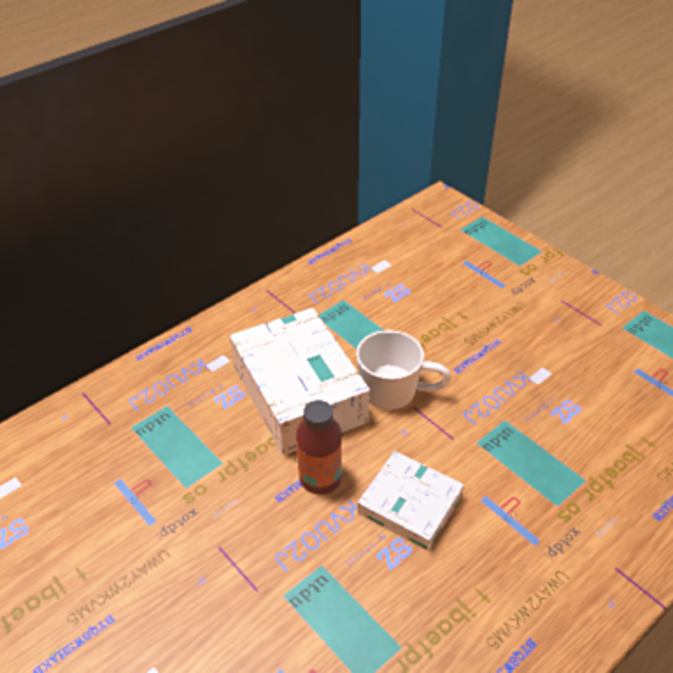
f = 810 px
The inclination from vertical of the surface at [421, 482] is 90°.
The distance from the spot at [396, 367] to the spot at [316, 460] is 211 millimeters.
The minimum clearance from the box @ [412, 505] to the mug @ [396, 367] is 74 millimeters.
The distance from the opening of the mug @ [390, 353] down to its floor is 54 millimeters.
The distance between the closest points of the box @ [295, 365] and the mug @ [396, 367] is 7 millimeters.
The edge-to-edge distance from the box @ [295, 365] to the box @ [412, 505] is 64 millimeters.
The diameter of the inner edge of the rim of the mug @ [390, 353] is 73 millimeters.
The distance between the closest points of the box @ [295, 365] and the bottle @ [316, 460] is 21 millimeters.
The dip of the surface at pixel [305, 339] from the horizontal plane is 0°.
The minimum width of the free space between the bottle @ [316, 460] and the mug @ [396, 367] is 89 millimeters.
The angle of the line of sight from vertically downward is 45°.
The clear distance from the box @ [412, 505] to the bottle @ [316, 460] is 35 millimeters.
